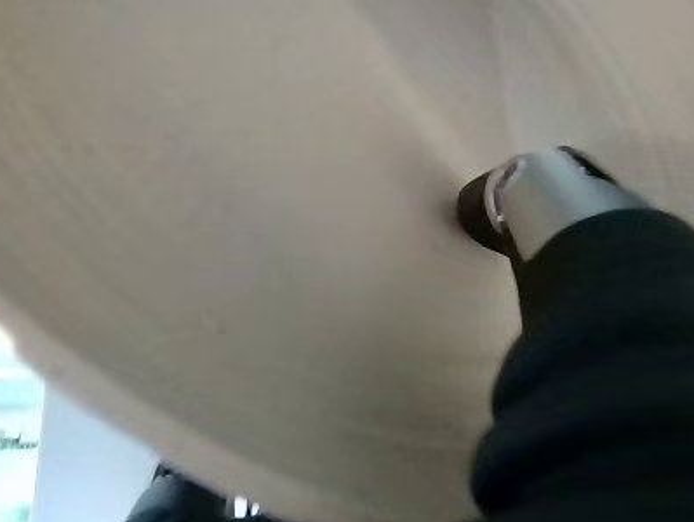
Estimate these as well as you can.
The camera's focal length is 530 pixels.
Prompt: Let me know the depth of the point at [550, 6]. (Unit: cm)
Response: 14.6 centimetres.

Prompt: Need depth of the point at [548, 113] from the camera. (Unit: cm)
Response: 14.1 centimetres.

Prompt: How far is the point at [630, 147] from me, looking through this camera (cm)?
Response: 14.0 centimetres.

